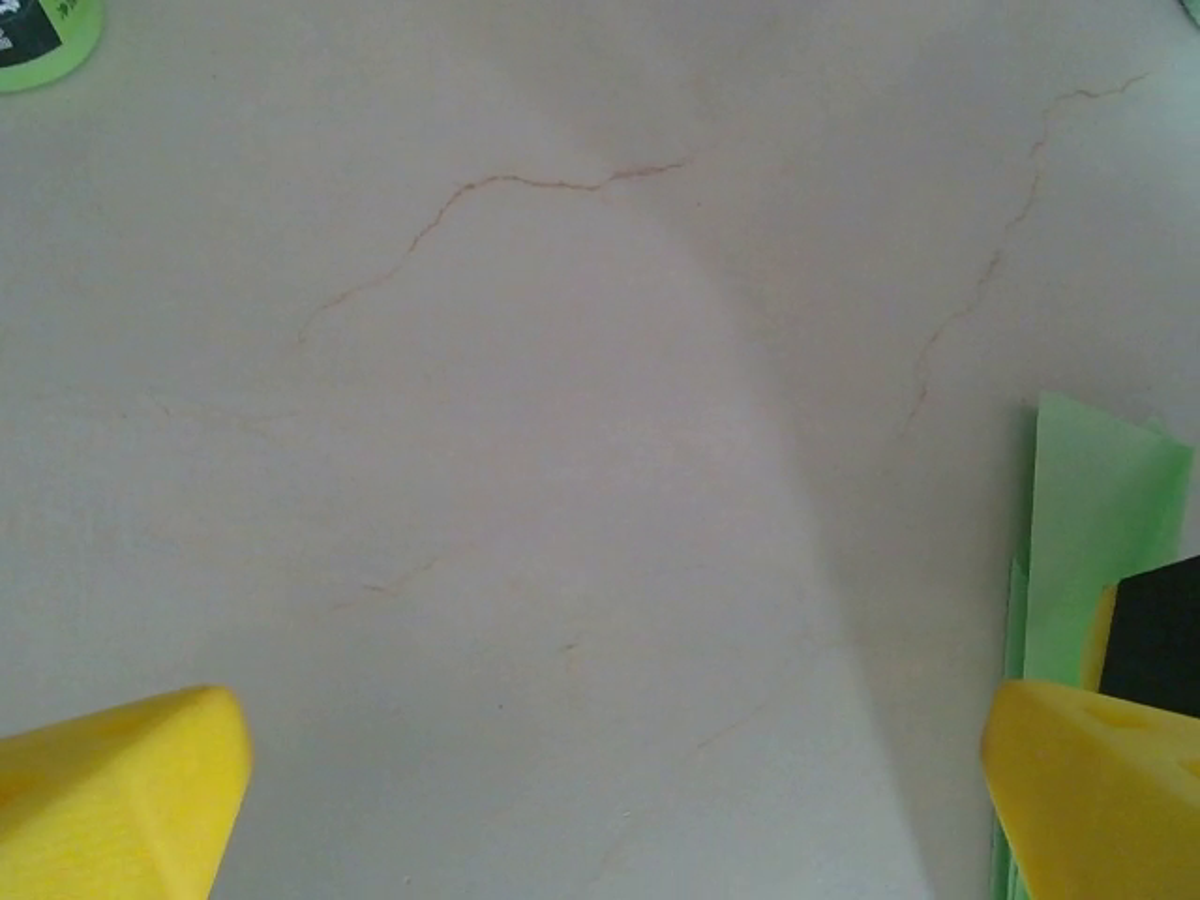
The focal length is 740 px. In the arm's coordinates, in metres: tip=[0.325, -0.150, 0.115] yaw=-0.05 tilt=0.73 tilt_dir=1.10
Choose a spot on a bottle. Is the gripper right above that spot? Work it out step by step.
Bottle: at (38, 38)
Going straight down, the gripper lands at: (479, 667)
Offset right in the image ~ -0.104 m
Offset up in the image ~ 0.140 m
Image right, in the arm's axes = (cos(yaw), sin(yaw)) = (cos(-0.05), sin(-0.05)) = (0.999, -0.050)
Image up, in the arm's axes = (-sin(yaw), cos(yaw)) = (0.050, 0.999)
Move = offset right * image right + offset up * image up = -0.104 * (0.999, -0.050) + 0.140 * (0.050, 0.999) = (-0.097, 0.145) m
Target = tip + move = (0.325, -0.150) + (-0.097, 0.145) = (0.228, -0.005) m
Length of the move = sqrt((-0.097)**2 + 0.145**2) = 0.174 m
Lined up (within 0.02 m)? 0.174 >= 0.02, so no
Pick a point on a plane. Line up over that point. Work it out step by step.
Plane: at (1088, 527)
Going straight down, the gripper lands at: (479, 667)
Offset right in the image ~ 0.212 m
Offset up in the image ~ 0.040 m
Image right, in the arm's axes = (cos(yaw), sin(yaw)) = (cos(-0.05), sin(-0.05)) = (0.999, -0.050)
Image up, in the arm's axes = (-sin(yaw), cos(yaw)) = (0.050, 0.999)
Move = offset right * image right + offset up * image up = 0.212 * (0.999, -0.050) + 0.040 * (0.050, 0.999) = (0.214, 0.029) m
Target = tip + move = (0.325, -0.150) + (0.214, 0.029) = (0.539, -0.121) m
Length of the move = sqrt(0.214**2 + 0.029**2) = 0.216 m
Lined up to begin with (within 0.02 m)? 0.216 >= 0.02, so no
